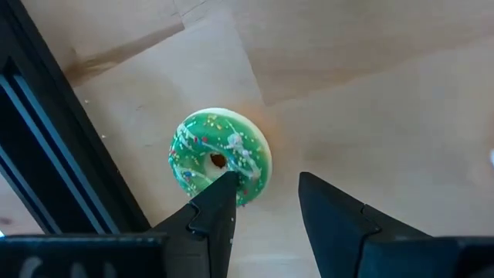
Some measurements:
Vertical offset of the black frame rail near (46, 139) w.r.t. gripper axis, gripper frame. Measure in centimeters. Count up as positive.
1.3
Identify whether the black frame rail near (46, 139) is left or right of the gripper in the image.
left
